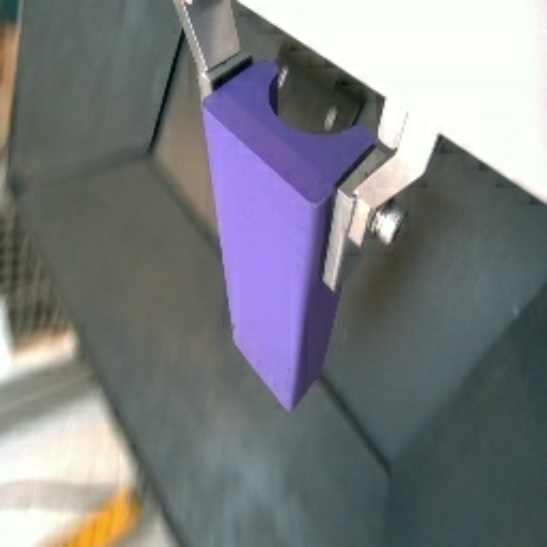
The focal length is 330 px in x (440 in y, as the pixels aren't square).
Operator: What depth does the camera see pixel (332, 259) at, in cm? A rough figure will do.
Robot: approximately 12 cm
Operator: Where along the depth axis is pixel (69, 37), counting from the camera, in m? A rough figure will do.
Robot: approximately 0.48 m
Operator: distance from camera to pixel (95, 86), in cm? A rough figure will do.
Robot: approximately 51 cm
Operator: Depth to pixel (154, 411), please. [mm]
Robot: approximately 403 mm
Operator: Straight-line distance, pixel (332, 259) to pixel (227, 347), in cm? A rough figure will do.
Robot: approximately 32 cm
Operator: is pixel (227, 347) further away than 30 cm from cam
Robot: yes
